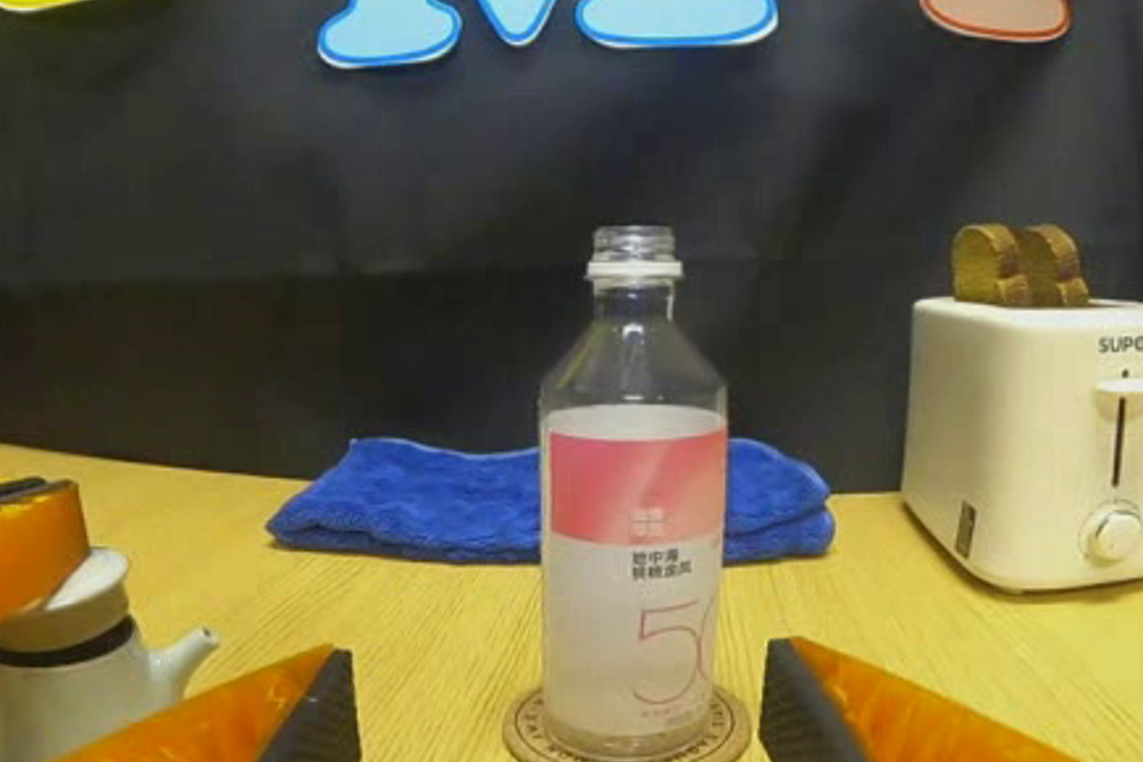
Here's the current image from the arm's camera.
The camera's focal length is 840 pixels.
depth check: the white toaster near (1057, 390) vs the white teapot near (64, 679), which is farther The white toaster is more distant.
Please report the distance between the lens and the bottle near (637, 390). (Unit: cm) Close to 25 cm.
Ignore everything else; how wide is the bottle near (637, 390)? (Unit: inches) That'd be about 2 in.
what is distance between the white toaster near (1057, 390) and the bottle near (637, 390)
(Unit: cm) Roughly 24 cm.
